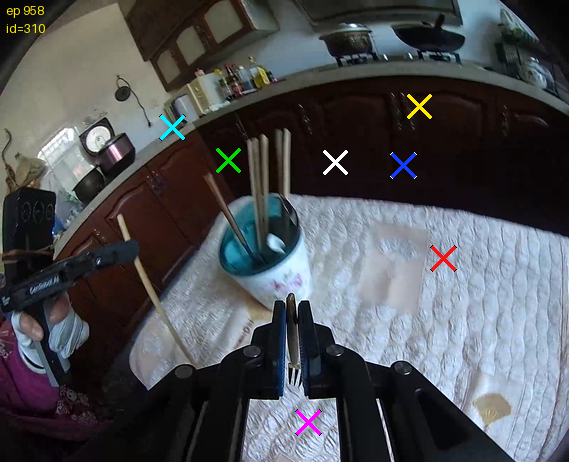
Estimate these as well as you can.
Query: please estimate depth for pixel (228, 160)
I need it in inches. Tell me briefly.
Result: Roughly 50.7 inches from the viewpoint.
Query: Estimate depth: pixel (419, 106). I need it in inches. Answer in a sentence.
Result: It's roughly 21.4 inches from the lens.
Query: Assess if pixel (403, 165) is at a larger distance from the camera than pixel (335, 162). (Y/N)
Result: N
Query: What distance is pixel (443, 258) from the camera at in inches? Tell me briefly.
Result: Maybe 10.6 inches.
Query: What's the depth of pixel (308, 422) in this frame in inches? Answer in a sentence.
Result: I'd estimate 8.2 inches.
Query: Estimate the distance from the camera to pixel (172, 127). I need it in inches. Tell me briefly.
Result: 57.9 inches.
